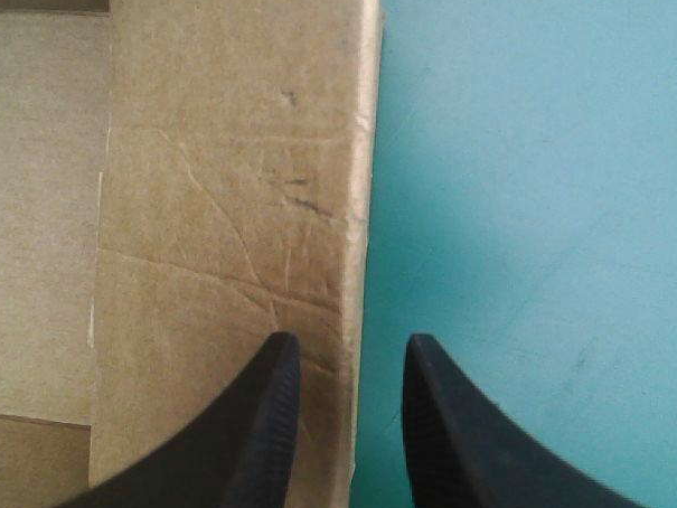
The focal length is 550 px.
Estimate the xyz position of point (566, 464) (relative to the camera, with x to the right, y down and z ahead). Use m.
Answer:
(0.030, 0.028, 0.075)

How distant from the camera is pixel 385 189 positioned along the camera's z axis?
0.728 feet

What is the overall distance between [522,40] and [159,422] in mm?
183

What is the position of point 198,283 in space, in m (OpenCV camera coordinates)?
(-0.037, 0.008, 0.146)

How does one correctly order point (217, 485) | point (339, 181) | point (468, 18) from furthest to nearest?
1. point (468, 18)
2. point (339, 181)
3. point (217, 485)

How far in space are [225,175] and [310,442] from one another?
0.219 feet

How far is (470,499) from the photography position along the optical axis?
6.7 cm

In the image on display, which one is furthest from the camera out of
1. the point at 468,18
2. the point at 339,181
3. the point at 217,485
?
the point at 468,18

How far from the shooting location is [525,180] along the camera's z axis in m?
0.215

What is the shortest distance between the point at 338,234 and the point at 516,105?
0.415ft

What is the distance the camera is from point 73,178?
9.13 inches

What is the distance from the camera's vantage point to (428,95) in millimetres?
215

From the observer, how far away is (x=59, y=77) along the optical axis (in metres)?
0.227

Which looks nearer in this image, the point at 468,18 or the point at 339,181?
the point at 339,181

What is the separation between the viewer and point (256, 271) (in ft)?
0.441

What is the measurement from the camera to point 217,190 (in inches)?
5.52

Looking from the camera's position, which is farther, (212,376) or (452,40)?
(452,40)

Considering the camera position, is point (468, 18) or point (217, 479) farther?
point (468, 18)

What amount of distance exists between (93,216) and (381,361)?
5.29 inches

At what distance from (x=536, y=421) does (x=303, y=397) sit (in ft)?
0.441

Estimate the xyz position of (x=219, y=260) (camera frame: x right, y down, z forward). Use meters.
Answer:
(-0.030, 0.002, 0.141)

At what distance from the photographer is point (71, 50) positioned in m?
0.225
